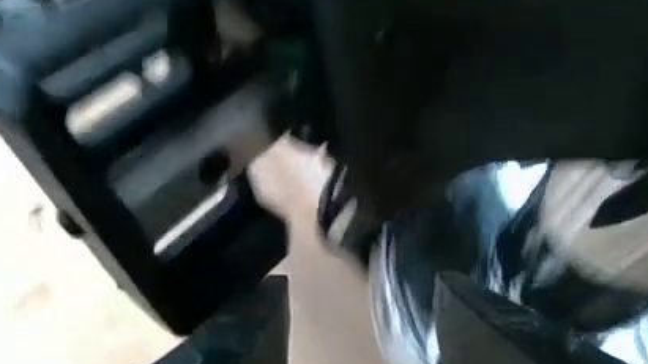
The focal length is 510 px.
Q: Guess how far the spot at pixel column 54, row 78 is from the lens. [centimetres] Number only.
A: 6.4
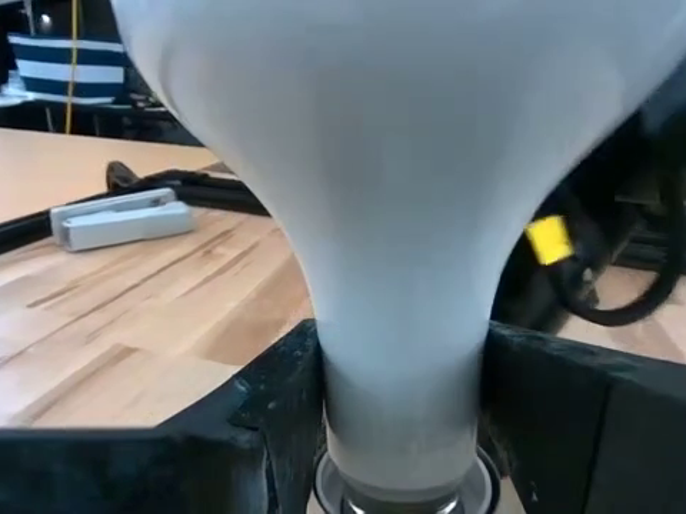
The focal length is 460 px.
Q: Guess how far the spot at pixel column 410, row 403 is from the lens. [centimetres] Number only.
A: 8.5
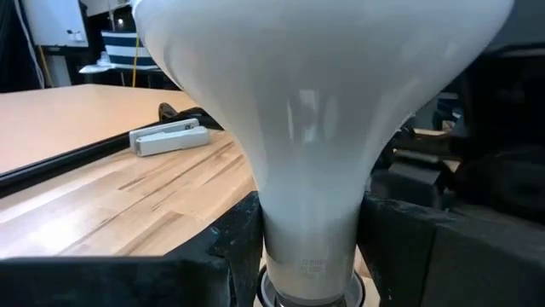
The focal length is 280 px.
Q: Guess how far the spot at pixel column 179, row 166 is from the lens. [centimetres] Number only.
A: 39.1
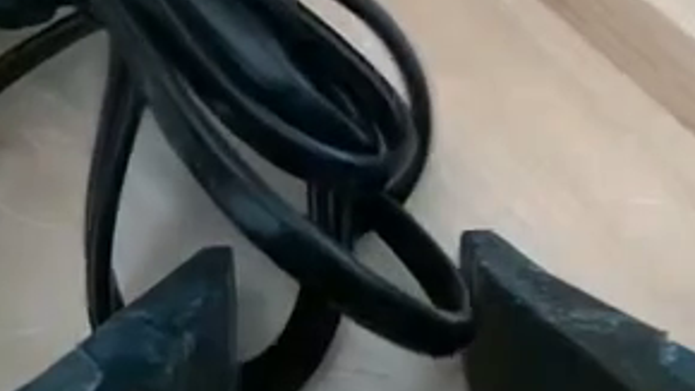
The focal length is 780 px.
Q: Guess how far the spot at pixel column 51, row 92 is from the lens. [centimetres] Number only.
A: 11.3
